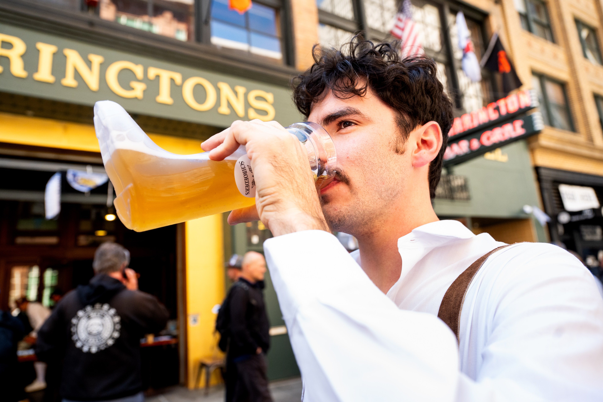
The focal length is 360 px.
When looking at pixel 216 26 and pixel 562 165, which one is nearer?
pixel 216 26

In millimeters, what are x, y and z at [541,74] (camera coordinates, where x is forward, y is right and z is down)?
(10758, 7199, -3796)

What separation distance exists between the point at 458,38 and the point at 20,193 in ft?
26.8

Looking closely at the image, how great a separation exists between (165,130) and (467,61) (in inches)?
235

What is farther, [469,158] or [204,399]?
[469,158]

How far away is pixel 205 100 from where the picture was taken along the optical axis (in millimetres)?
5434

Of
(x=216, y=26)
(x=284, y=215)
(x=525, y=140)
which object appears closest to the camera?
(x=284, y=215)

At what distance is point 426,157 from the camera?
1252mm

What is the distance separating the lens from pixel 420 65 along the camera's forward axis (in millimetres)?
1380

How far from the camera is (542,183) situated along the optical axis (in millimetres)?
9578

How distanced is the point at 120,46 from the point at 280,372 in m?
5.26

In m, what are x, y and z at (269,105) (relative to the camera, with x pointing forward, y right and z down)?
(5.98, -0.53, -1.60)

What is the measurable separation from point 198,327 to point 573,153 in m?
11.0

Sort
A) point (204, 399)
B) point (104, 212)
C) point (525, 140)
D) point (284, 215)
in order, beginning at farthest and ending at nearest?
point (525, 140) → point (104, 212) → point (204, 399) → point (284, 215)

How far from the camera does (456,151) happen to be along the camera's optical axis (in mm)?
6836

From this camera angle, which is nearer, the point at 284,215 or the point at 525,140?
the point at 284,215

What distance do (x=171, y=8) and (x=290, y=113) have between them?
2507mm

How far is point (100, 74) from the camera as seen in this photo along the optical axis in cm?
465

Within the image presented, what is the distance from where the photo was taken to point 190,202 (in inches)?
42.4

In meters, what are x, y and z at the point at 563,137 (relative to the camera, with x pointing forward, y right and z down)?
(10.13, 7.42, -1.80)

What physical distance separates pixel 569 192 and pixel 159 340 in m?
11.0

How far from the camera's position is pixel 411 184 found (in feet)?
4.05

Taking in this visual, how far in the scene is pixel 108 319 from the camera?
2727 mm
